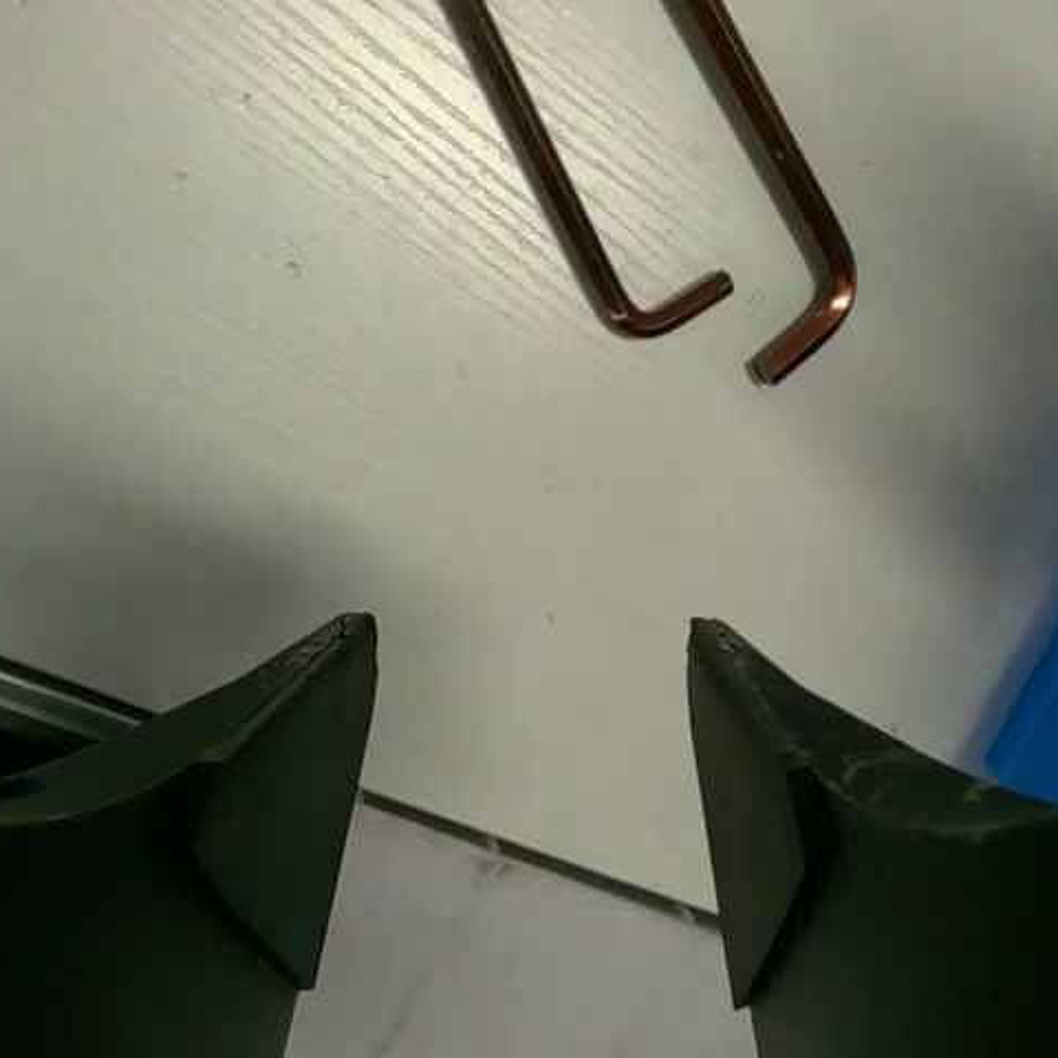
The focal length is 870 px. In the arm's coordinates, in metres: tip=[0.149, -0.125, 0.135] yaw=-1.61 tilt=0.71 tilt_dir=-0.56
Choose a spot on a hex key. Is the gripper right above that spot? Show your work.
Hex key: pixel (558, 197)
Going straight down, the gripper lands at: (385, 486)
Offset right in the picture ~ 0.052 m
Offset up in the picture ~ 0.081 m
Picture right, in the arm's axes = (cos(yaw), sin(yaw)) = (cos(-1.61), sin(-1.61)) = (-0.039, -0.999)
Picture up, in the arm's axes = (-sin(yaw), cos(yaw)) = (0.999, -0.039)
Move = offset right * picture right + offset up * picture up = 0.052 * (-0.039, -0.999) + 0.081 * (0.999, -0.039) = (0.079, -0.055) m
Goal = tip + move = (0.149, -0.125) + (0.079, -0.055) = (0.228, -0.180) m
Length of the move = sqrt(0.079**2 + (-0.055)**2) = 0.096 m
Lined up (within 0.02 m)? 0.096 >= 0.02, so no
